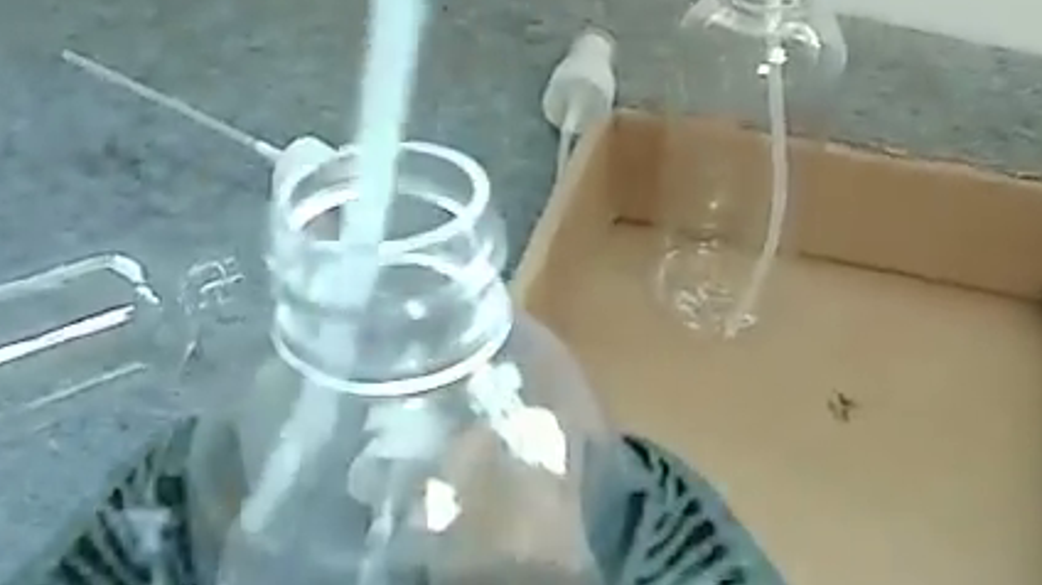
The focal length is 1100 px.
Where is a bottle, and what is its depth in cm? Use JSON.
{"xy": [758, 45], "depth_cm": 25.5}
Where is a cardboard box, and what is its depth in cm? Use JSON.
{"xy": [949, 426], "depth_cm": 28.1}
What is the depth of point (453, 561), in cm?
10.6
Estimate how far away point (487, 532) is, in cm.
10.5
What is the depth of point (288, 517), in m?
0.106
